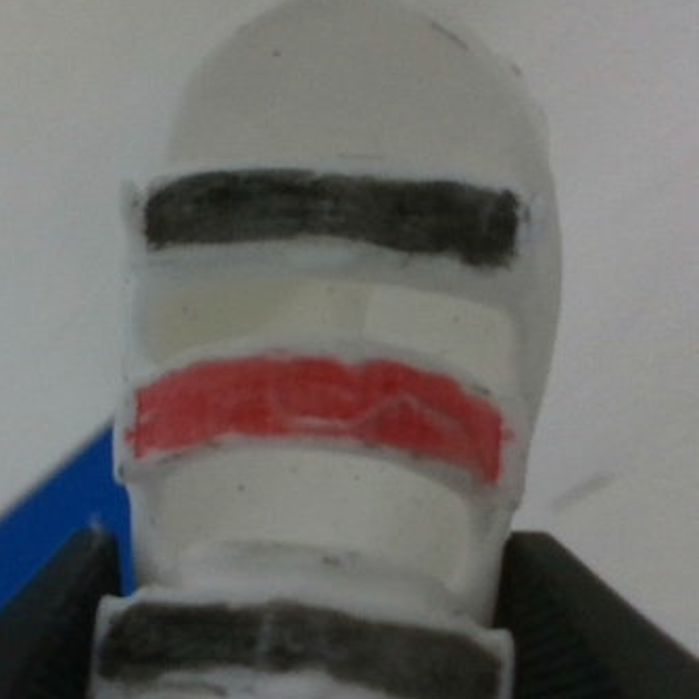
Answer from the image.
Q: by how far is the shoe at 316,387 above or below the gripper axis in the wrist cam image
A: Up: 3.9 cm.
